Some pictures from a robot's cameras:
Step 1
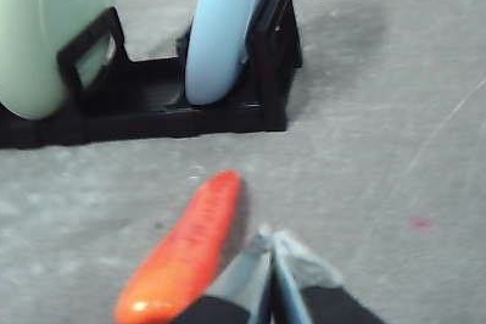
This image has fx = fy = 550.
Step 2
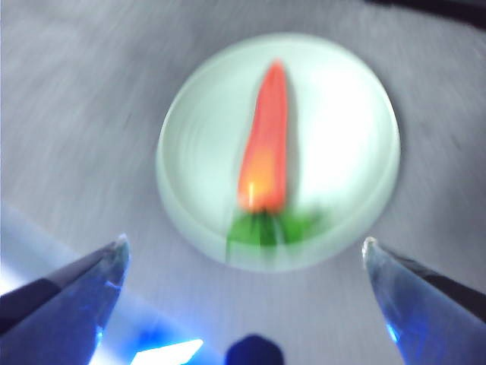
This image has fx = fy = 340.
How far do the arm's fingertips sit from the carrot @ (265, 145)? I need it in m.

0.151 m

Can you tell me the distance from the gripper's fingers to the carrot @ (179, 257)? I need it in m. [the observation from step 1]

0.150 m

